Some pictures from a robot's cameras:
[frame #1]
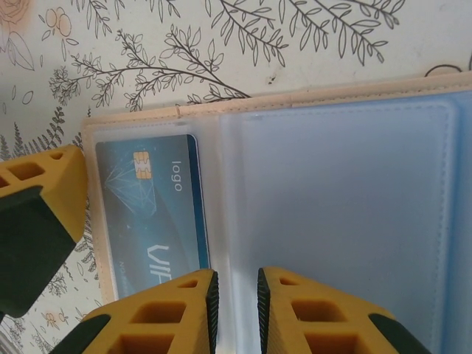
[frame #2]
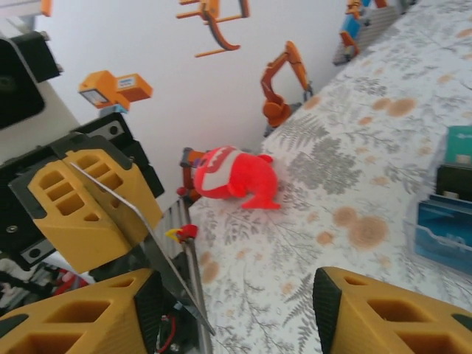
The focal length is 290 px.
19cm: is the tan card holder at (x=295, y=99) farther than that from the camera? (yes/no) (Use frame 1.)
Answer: no
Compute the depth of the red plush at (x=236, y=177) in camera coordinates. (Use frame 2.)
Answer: 52.5cm
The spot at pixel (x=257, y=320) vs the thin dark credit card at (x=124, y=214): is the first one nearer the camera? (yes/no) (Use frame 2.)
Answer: no
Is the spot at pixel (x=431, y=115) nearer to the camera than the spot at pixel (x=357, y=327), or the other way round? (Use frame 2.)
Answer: the spot at pixel (x=357, y=327)
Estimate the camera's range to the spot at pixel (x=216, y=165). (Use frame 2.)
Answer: 54.4cm
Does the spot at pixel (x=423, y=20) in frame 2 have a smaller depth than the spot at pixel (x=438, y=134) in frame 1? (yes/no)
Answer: no
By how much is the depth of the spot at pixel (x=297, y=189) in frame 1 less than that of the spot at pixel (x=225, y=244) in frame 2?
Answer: 42.8cm
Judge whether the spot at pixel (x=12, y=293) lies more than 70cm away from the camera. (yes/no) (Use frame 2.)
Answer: yes
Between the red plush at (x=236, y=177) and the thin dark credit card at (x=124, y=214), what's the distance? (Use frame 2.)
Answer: 40.0cm
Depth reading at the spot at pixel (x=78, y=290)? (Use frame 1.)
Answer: 17.0cm
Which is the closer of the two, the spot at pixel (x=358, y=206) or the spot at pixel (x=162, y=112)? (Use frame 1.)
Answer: the spot at pixel (x=358, y=206)
